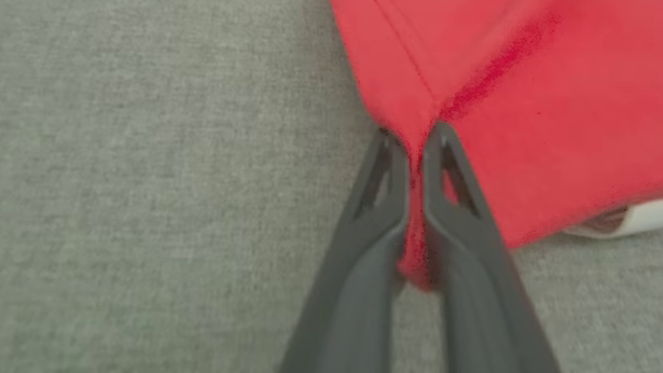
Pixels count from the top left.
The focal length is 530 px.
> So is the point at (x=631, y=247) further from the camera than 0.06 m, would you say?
Yes
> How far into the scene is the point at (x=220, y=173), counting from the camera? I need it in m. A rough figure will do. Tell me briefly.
About 0.14 m from the camera.
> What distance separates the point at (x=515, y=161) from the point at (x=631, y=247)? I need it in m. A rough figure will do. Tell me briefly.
It's about 0.04 m.
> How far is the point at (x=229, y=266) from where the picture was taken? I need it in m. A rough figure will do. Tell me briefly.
I'd estimate 0.13 m.
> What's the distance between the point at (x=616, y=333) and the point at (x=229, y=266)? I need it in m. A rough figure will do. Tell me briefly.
I'd say 0.09 m.
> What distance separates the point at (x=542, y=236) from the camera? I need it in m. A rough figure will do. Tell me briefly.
The depth is 0.13 m.
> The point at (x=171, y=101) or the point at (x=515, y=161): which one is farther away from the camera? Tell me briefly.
That's the point at (x=171, y=101).
